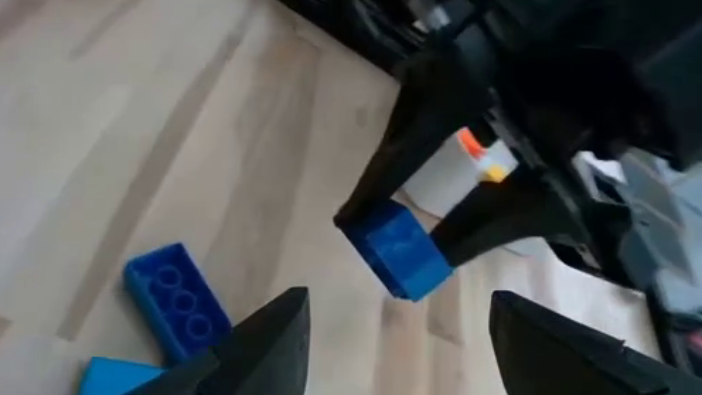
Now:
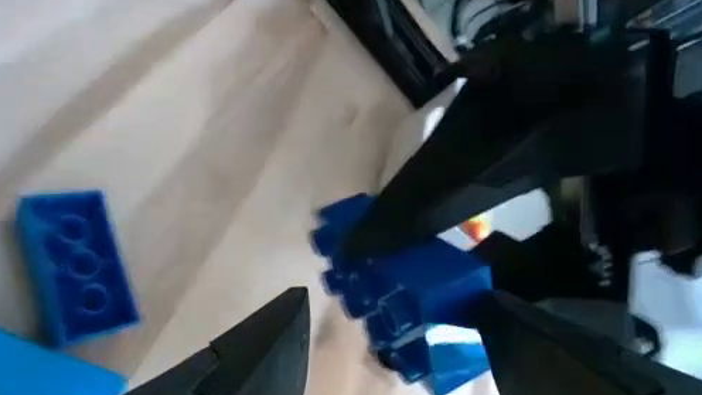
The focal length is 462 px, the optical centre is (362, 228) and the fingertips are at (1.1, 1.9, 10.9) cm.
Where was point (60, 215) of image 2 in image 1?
[157, 268]
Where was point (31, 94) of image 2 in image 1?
[108, 178]
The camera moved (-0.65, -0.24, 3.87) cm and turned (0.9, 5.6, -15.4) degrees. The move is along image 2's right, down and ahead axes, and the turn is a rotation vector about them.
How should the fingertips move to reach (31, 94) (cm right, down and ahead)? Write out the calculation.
In image 1: (108, 178)
Lens distortion: small
Corrected for the turn = (108, 178) rotated by (-0.9, -5.6, 15.4) degrees = (70, 107)
Parallax in x = 70 - 31 = 39 px
Pixels from centre = 70 - 362 = -292 px
Depth = (focal length * move right - pixels from centre * move ahead) / parallax = (462 * (-0.65) - (-292) * 3.87) / 39 = (-300.3 - (-1130.04)) / 39 = 829.74 / 39 = 21.3 cm
Right of the camera ≈ -15.5 cm
Down from the camera ≈ -6.3 cm
From the fingertips = (right, down, depth) - fingertips = (-15.5, -6.3, 21.3) - (1.1, 1.9, 10.9) = (-16.6, -8.2, 10.4) cm
Would closing now pinch that exact spot? no
